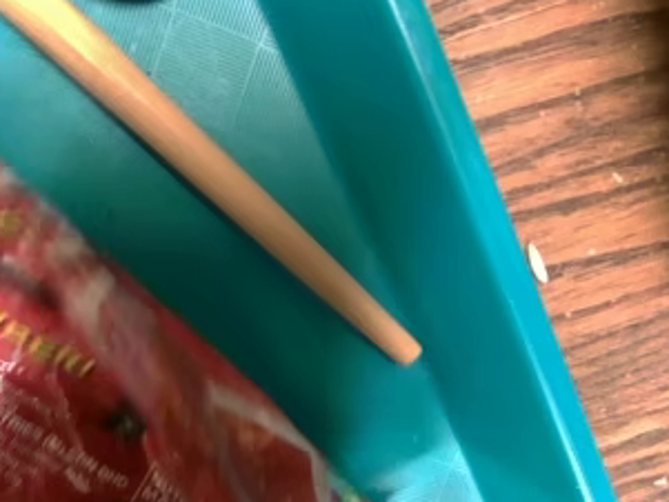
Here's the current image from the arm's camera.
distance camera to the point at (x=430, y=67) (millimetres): 91
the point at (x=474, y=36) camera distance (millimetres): 110
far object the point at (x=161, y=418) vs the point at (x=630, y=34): point at (x=630, y=34)
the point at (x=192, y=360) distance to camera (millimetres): 93
